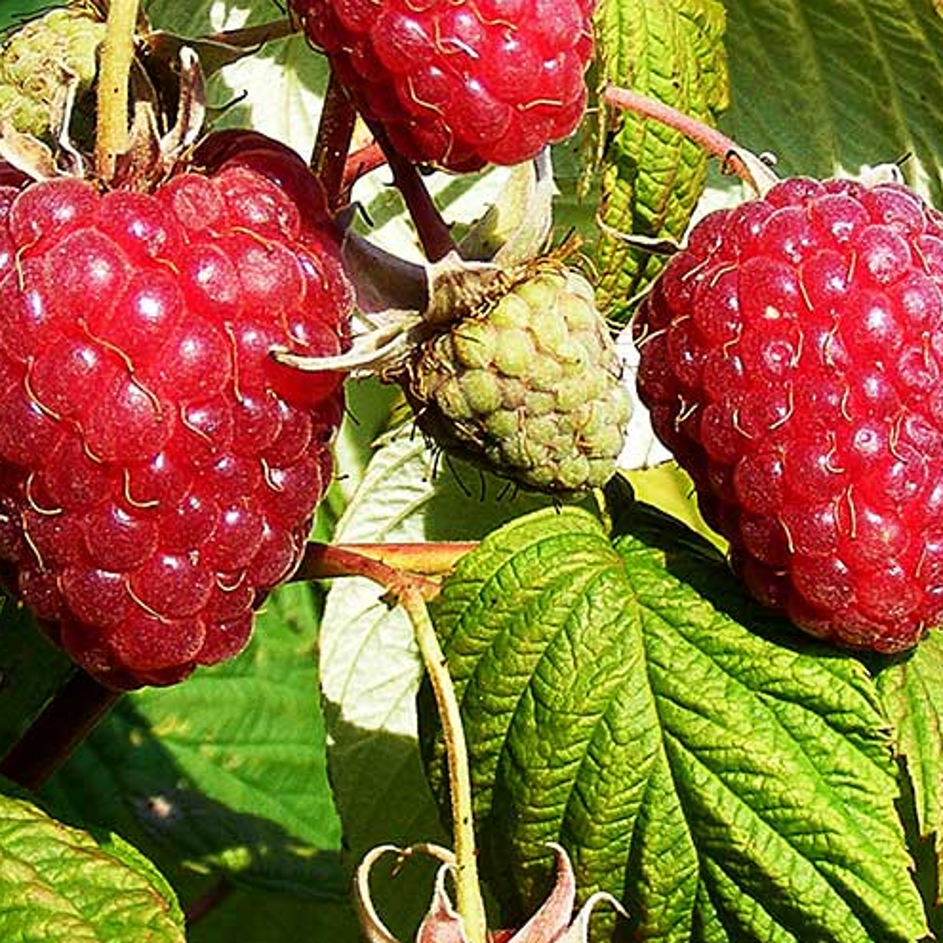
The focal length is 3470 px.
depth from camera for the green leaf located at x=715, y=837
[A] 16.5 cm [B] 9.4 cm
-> A
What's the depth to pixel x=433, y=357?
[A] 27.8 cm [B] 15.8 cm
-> B
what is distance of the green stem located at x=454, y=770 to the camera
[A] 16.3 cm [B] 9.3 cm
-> A
